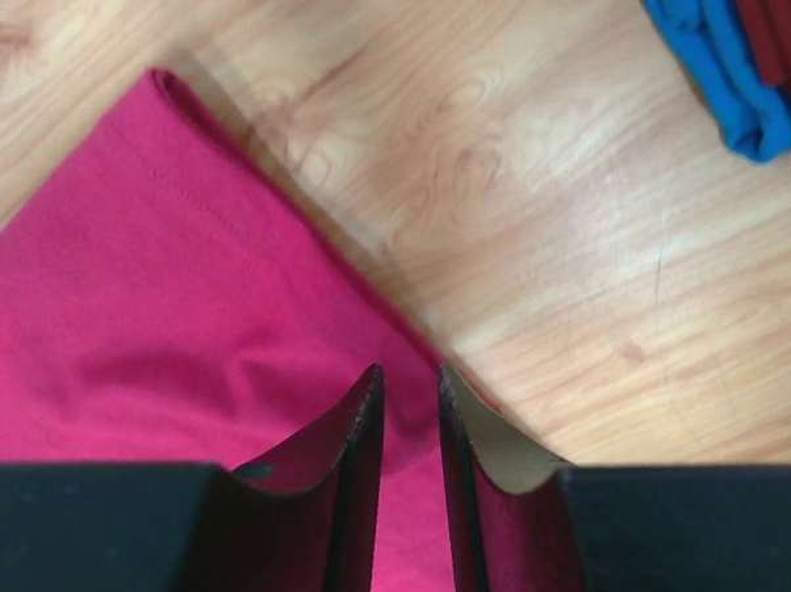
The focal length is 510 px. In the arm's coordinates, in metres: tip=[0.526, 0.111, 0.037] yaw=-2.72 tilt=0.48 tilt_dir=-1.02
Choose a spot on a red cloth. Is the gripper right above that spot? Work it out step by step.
Red cloth: pixel (181, 322)
Going straight down, the gripper lands at: (413, 367)
Offset right in the picture ≈ -0.071 m
Offset up in the picture ≈ 0.014 m
Picture right, in the arm's axes = (cos(yaw), sin(yaw)) = (cos(-2.72), sin(-2.72)) = (-0.912, -0.409)
Picture up, in the arm's axes = (-sin(yaw), cos(yaw)) = (0.409, -0.912)
Move = offset right * picture right + offset up * picture up = -0.071 * (-0.912, -0.409) + 0.014 * (0.409, -0.912) = (0.070, 0.016) m
Goal = tip + move = (0.526, 0.111) + (0.070, 0.016) = (0.596, 0.127) m
Distance to move = sqrt(0.070^2 + 0.016^2) = 0.072 m
Lined up (within 0.02 m)? 0.072 >= 0.02, so no
